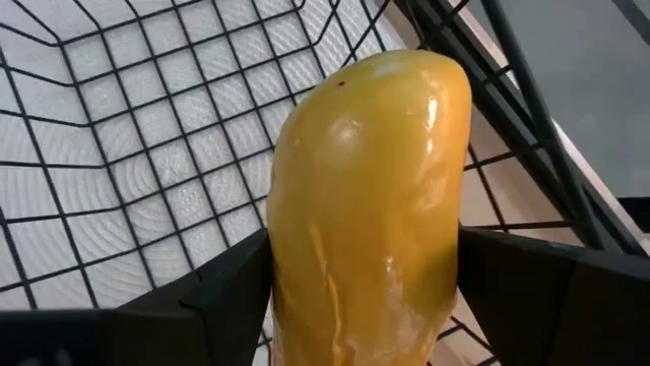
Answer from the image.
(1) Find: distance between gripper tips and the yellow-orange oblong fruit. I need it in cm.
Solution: 3.9 centimeters.
